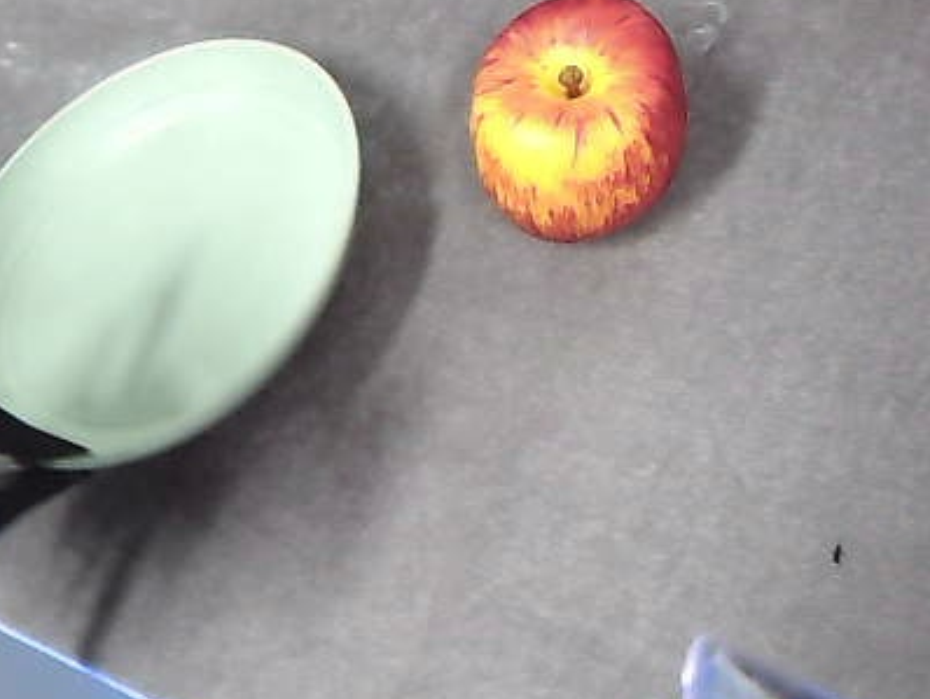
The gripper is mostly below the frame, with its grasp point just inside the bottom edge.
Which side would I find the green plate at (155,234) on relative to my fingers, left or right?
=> That's left.
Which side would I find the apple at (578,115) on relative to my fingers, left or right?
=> That's right.
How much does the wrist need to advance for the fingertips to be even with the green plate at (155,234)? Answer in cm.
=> 34.1 cm from the fingertips.
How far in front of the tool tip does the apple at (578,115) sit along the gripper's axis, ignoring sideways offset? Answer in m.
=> About 0.221 m.
